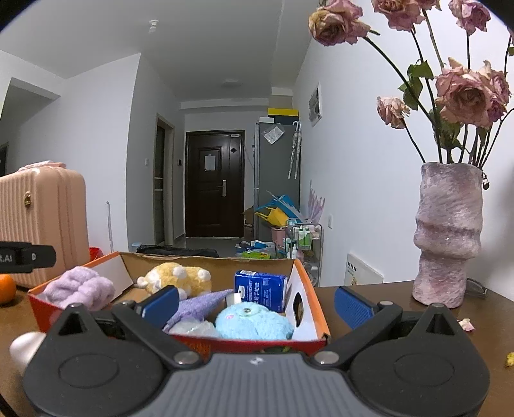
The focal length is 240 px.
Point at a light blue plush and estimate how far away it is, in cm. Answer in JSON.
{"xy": [253, 322], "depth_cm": 24.6}
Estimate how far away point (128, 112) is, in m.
2.21
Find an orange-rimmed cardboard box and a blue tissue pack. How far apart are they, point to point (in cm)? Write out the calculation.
Orange-rimmed cardboard box: at (308, 290), depth ≈ 25.8 cm
Blue tissue pack: at (260, 290), depth ≈ 34.0 cm
Difference in the image plane ≈ 5.6 cm
Depth difference = 34.0 - 25.8 = 8.2 cm
Total distance = √(difference in the image plane² + depth difference²) = √(5.6² + 8.2²) = 9.9 cm
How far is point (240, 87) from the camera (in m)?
3.54
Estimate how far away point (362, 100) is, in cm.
103.4
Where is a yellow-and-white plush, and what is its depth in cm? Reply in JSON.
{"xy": [176, 276], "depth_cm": 27.5}
